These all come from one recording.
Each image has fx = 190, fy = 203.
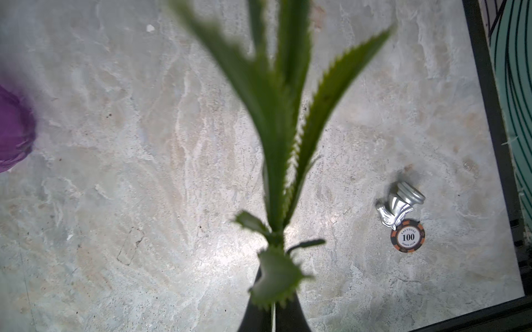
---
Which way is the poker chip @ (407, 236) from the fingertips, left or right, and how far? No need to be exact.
right by 7 inches
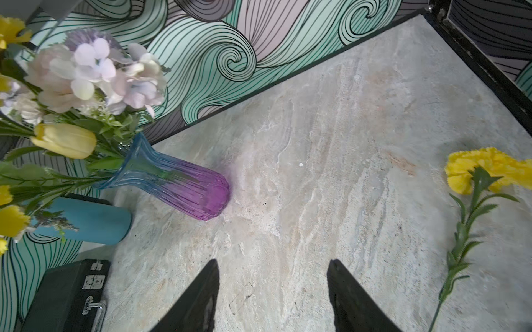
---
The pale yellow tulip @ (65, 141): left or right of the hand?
left
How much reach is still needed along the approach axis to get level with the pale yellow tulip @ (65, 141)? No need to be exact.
4 inches
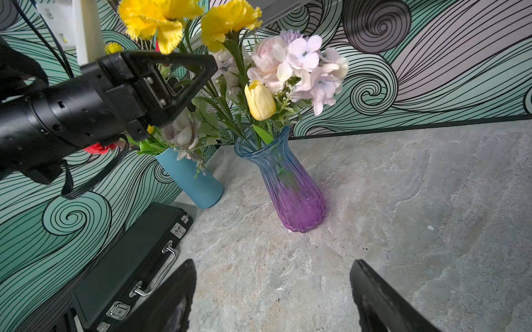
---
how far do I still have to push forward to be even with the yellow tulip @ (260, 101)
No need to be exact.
6 inches
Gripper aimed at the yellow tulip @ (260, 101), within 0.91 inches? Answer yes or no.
no
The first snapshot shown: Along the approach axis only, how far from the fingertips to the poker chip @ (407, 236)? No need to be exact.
4 inches
